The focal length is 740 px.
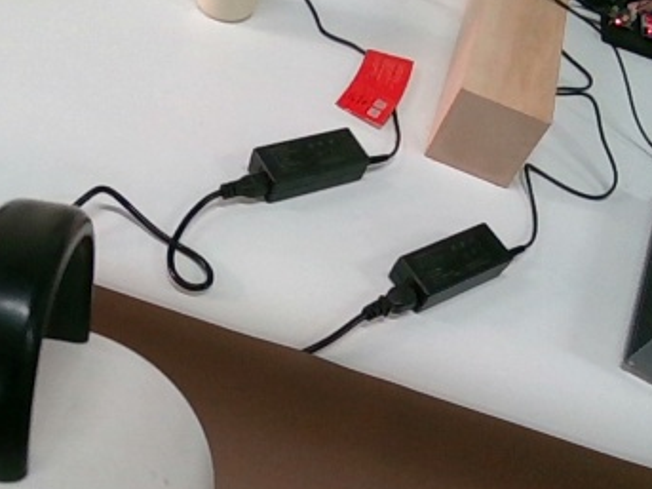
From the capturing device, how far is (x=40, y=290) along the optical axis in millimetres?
109

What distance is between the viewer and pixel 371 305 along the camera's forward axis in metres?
0.645

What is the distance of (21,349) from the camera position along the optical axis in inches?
4.10

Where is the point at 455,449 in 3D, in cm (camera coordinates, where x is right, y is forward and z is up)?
(10.1, 57.9, -16.2)

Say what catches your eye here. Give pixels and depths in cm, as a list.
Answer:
- wooden block [508, 44]: 81.5 cm
- cup [21, 484]: 10.6 cm

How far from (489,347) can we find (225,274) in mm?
246

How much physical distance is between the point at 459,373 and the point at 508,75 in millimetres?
320

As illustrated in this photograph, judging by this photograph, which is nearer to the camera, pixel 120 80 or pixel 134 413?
pixel 134 413

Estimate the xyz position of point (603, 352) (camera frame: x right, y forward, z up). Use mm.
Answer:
(258, 709, -103)

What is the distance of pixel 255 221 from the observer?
680mm

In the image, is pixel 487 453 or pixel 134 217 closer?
pixel 487 453

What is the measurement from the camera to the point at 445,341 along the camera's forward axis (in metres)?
0.661

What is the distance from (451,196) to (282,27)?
28.8 centimetres

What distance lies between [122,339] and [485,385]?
312mm

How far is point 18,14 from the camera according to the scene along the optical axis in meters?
0.762

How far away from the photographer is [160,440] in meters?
0.141

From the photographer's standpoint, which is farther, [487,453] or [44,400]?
[487,453]

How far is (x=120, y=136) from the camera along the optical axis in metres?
0.697
